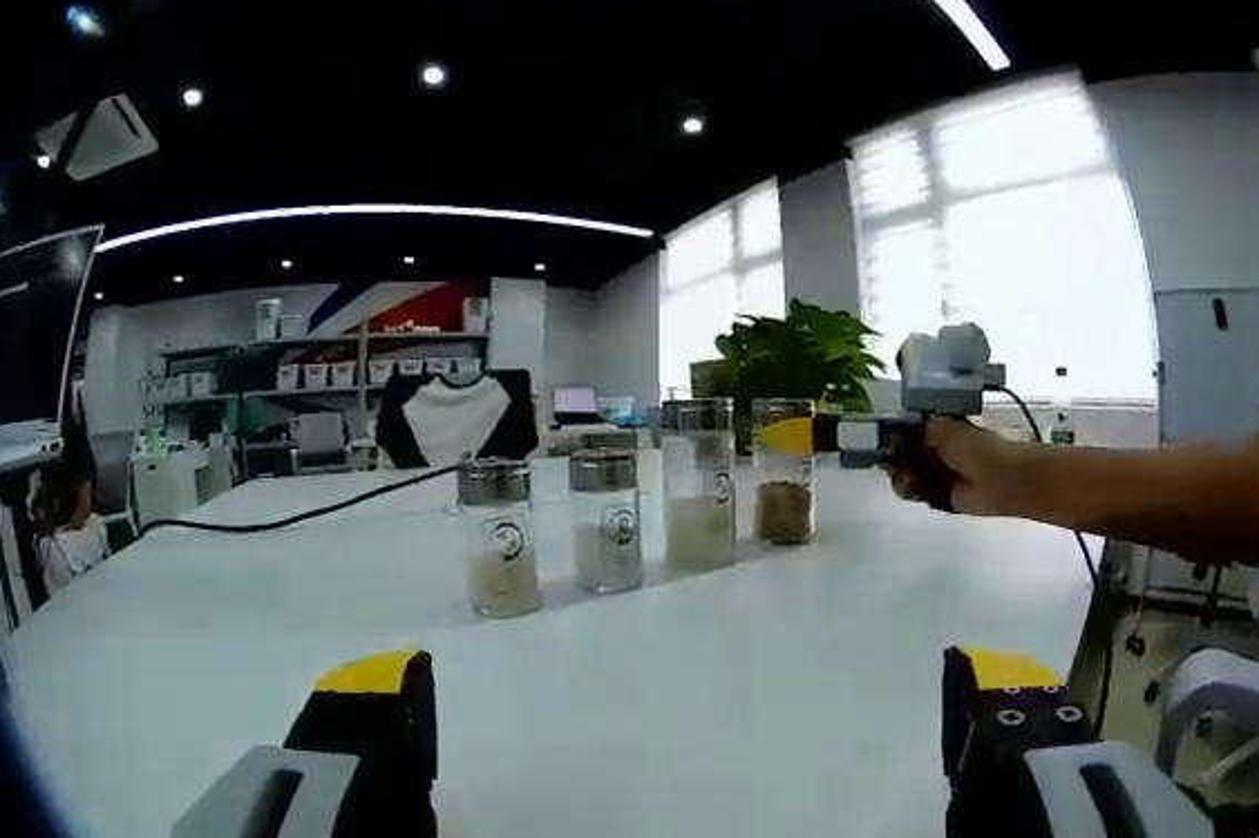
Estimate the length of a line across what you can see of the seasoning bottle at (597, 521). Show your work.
True size ≈ 4.1 cm
Edge pixels: (573, 523), (637, 519)
Size in pixels = √((637 - 573)² + (523 - 519)²) = 64 px
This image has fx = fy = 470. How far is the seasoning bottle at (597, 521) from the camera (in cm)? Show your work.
Distance from the camera = focal length · true size / size in pixels = 470 · 4.1 / 64 = 30.1 cm
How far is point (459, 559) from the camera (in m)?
0.34
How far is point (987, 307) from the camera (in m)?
1.99
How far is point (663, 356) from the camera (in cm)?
448.5
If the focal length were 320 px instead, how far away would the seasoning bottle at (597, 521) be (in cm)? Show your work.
Distance from the camera = focal length · true size / size in pixels = 320 · 4.1 / 64 = 20.5 cm
